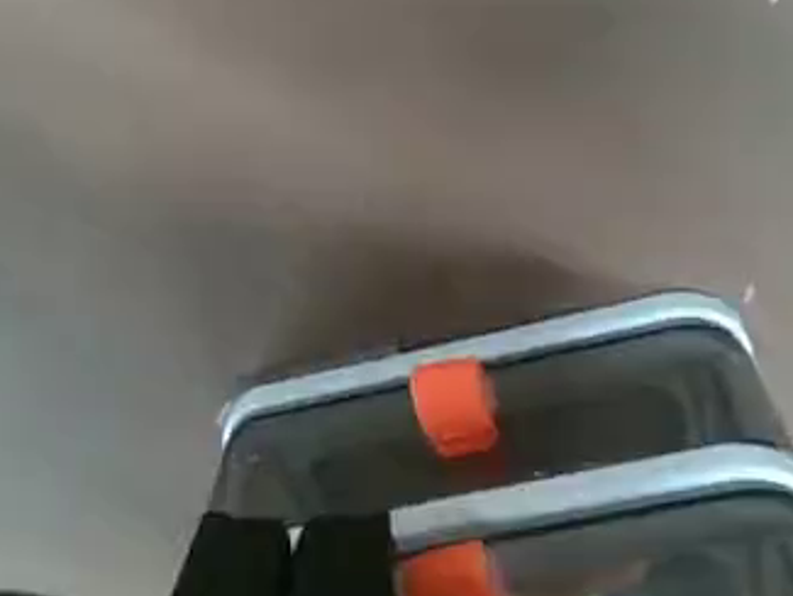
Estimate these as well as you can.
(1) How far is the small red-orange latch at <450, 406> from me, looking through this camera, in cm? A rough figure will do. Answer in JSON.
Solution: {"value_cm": 20}
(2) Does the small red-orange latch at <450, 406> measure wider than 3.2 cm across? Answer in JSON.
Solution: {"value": false}
